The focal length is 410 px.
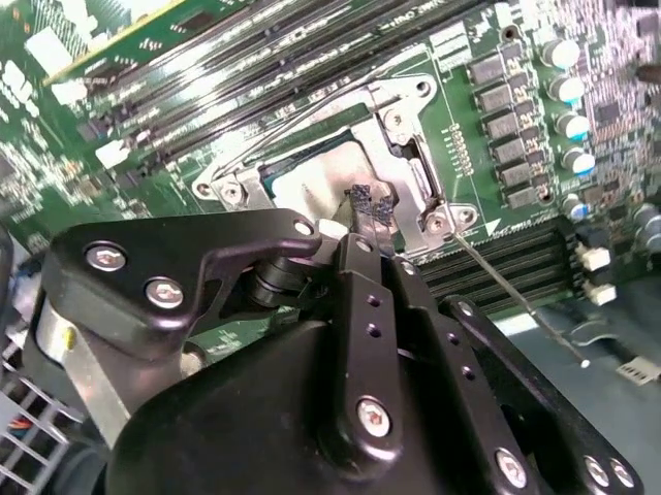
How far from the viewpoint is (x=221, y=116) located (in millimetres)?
151

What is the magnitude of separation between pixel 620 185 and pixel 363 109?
107 millimetres

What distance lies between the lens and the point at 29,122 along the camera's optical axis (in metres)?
0.157

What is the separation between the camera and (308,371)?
7.4cm

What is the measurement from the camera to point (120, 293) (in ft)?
0.216

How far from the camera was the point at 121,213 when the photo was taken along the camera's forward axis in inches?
6.99

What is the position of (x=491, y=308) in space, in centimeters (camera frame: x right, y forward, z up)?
(7.6, 19.2, -3.0)

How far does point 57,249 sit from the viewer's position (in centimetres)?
6.8

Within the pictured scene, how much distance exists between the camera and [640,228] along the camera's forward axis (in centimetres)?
16.8

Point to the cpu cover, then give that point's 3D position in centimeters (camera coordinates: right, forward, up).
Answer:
(409, 156), at (3.1, 15.7, 3.4)

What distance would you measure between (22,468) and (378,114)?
9.91 inches

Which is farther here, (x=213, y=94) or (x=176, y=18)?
(x=213, y=94)

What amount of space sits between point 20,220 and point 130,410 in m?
0.165

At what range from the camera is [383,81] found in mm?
143

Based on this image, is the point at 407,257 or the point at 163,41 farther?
the point at 407,257

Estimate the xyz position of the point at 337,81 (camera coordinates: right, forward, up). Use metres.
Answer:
(0.003, 0.144, 0.058)

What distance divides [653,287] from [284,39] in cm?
18.5
